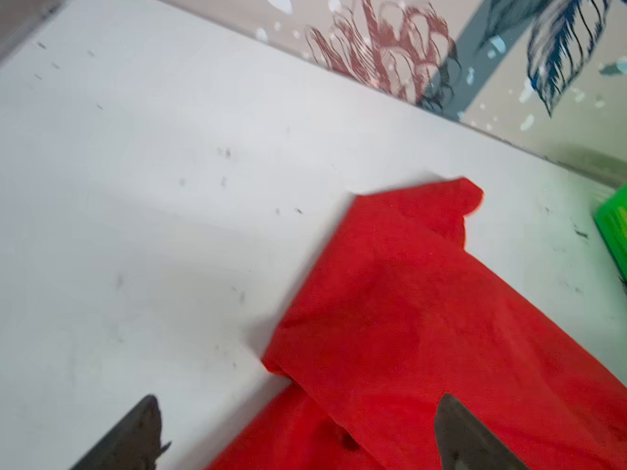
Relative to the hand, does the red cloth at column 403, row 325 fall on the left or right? I'd say right.
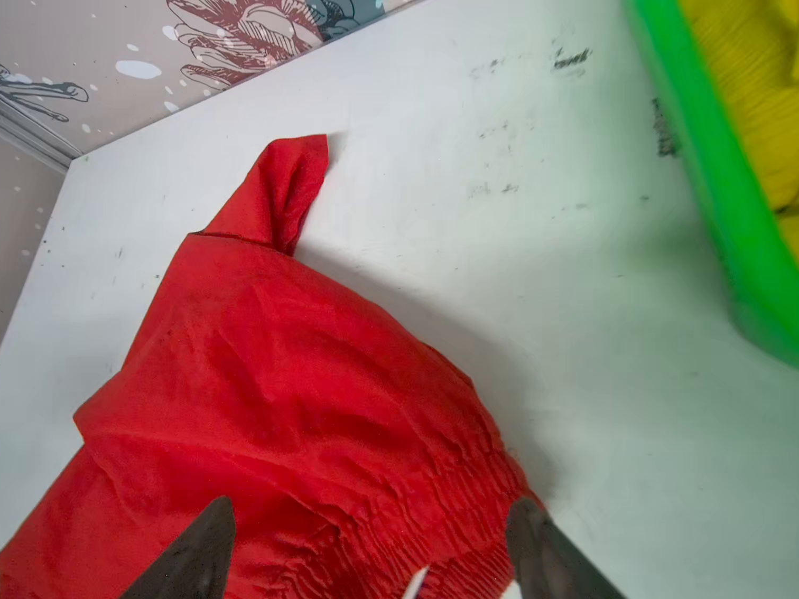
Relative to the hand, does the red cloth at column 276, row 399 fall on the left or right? I'd say left.
